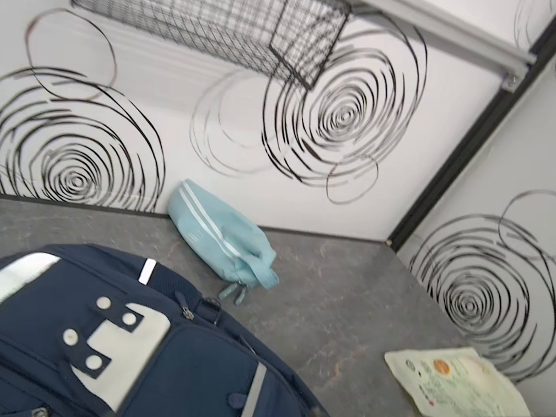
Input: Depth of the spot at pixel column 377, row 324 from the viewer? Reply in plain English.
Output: The spot at pixel column 377, row 324 sits 64.4 cm from the camera.
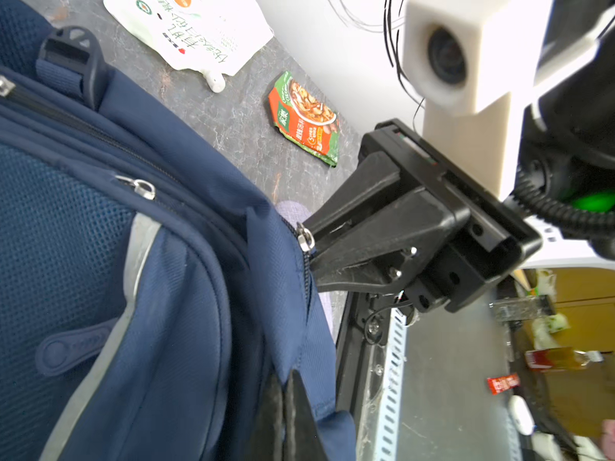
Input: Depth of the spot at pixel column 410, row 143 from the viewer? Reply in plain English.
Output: The spot at pixel column 410, row 143 sits 15.3 cm from the camera.
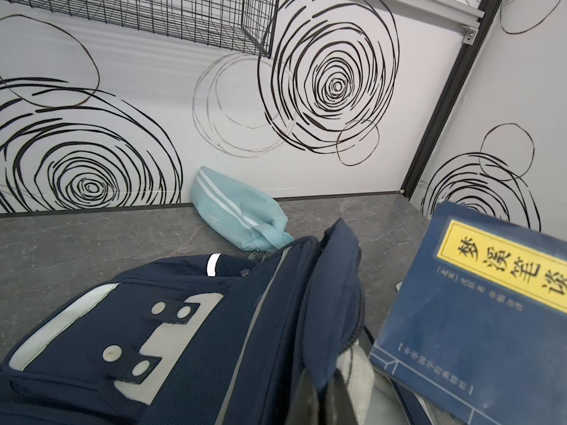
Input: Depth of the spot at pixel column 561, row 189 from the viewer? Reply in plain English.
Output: The spot at pixel column 561, row 189 sits 48.4 cm from the camera.
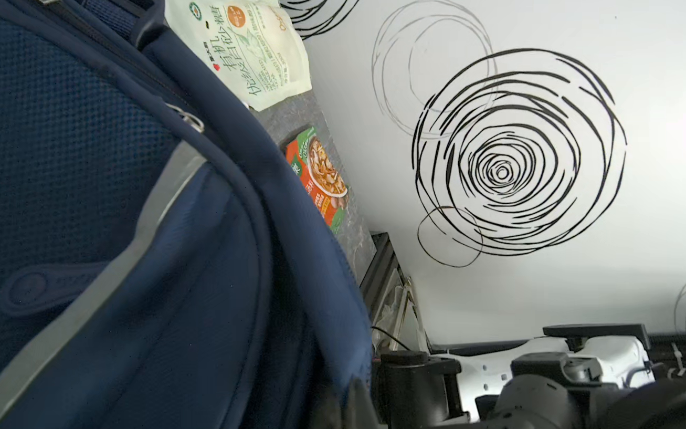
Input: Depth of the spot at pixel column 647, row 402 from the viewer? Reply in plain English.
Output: The spot at pixel column 647, row 402 sits 19.6 cm from the camera.
